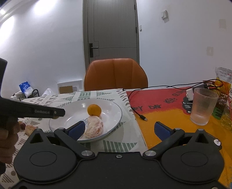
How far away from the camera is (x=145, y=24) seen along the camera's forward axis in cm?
126.4

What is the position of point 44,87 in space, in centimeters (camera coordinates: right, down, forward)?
(-136.6, -14.8, 163.4)

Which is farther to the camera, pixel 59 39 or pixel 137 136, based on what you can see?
pixel 59 39

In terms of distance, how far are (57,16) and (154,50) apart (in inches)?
66.61

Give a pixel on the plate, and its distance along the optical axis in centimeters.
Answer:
(115, 114), 30.1 centimeters

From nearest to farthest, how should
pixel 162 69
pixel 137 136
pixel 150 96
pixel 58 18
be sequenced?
pixel 137 136 → pixel 150 96 → pixel 162 69 → pixel 58 18

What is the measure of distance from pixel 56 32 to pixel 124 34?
3.773 ft

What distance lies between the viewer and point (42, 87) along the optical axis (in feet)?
5.331

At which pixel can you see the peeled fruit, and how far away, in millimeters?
(94, 128), 251 millimeters

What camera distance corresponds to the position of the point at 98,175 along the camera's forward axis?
0.130 feet

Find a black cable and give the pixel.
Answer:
(139, 114)

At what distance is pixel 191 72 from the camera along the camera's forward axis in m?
0.664

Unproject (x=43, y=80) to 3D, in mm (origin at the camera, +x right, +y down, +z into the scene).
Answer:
(-1358, -277, 1595)

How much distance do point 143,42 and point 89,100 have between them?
1.439m

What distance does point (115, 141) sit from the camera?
23.7 cm

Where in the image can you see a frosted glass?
(203, 106)

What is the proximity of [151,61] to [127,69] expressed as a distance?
64.2cm

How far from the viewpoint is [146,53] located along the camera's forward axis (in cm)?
143.3

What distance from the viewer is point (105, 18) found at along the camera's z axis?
1420mm

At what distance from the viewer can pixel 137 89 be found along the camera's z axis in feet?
1.959

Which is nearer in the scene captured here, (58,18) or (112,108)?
(112,108)
